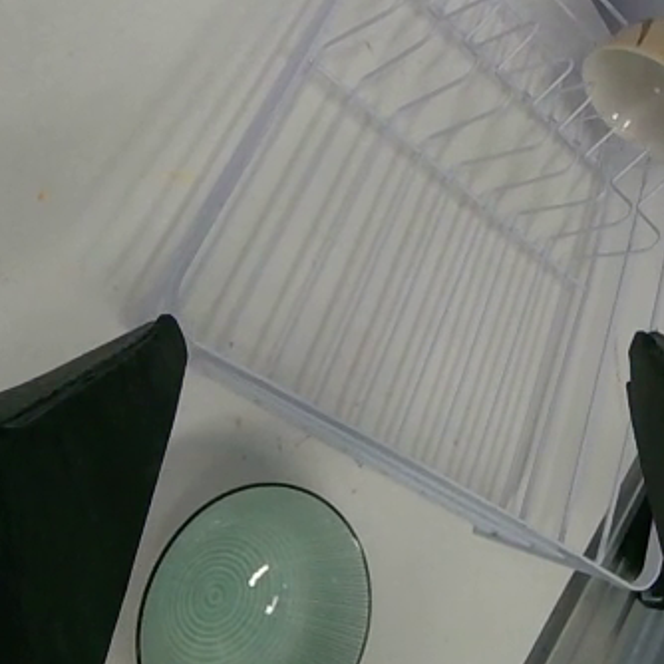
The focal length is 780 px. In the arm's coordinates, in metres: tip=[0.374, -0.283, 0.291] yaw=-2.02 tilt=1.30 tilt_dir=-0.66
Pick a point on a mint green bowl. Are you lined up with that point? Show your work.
Mint green bowl: pixel (253, 619)
Where the gripper would land if lowered vertically: (53, 446)
Offset right in the image ≈ 0.108 m
Offset up in the image ≈ -0.077 m
Image right, in the arm's axes = (cos(yaw), sin(yaw)) = (cos(-2.02), sin(-2.02)) = (-0.434, -0.901)
Image up, in the arm's axes = (-sin(yaw), cos(yaw)) = (0.901, -0.434)
Move = offset right × image right + offset up × image up = 0.108 × (-0.434, -0.901) + (-0.077) × (0.901, -0.434) = (-0.116, -0.064) m
Goal = tip + move = (0.374, -0.283) + (-0.116, -0.064) = (0.258, -0.347) m
Distance to move = √((-0.116)² + (-0.064)²) = 0.132 m
Lined up (within 0.02 m)? 0.132 ≥ 0.02, so no
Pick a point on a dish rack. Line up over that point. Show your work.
Dish rack: pixel (422, 265)
Where the gripper would land if lowered vertically: (53, 446)
Offset right in the image ≈ 0.204 m
Offset up in the image ≈ 0.132 m
Image right, in the arm's axes = (cos(yaw), sin(yaw)) = (cos(-2.02), sin(-2.02)) = (-0.434, -0.901)
Image up, in the arm's axes = (-sin(yaw), cos(yaw)) = (0.901, -0.434)
Move = offset right × image right + offset up × image up = 0.204 × (-0.434, -0.901) + 0.132 × (0.901, -0.434) = (0.030, -0.241) m
Goal = tip + move = (0.374, -0.283) + (0.030, -0.241) = (0.404, -0.524) m
Distance to move = √(0.030² + (-0.241)²) = 0.243 m
Already lined up (within 0.02 m)? 0.243 ≥ 0.02, so no
